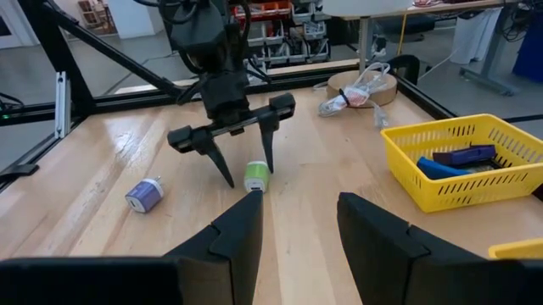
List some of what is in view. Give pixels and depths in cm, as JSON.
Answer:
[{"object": "green plug", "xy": [255, 177], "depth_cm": 35.8}]

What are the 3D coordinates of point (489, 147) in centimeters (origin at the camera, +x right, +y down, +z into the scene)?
(27.5, -0.8, 34.5)

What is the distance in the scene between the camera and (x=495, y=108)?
7.257 feet

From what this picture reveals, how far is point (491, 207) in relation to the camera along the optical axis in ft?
1.001

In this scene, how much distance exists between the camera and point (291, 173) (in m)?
0.400

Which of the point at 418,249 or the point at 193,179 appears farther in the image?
the point at 193,179

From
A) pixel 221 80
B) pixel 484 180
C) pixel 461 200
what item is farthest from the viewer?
pixel 221 80

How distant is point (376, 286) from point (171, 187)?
14.62 inches

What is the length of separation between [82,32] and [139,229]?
48.6 centimetres

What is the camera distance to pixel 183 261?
0.118 feet

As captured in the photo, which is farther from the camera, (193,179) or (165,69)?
(165,69)

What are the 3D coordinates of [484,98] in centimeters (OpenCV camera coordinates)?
(186.2, -48.6, 238.3)

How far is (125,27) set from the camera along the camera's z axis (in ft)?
15.525

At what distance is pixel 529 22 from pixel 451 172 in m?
3.187

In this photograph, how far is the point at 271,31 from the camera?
2.168 metres

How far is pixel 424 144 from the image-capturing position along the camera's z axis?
373mm

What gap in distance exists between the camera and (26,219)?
0.372 metres

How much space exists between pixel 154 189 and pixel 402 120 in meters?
0.426
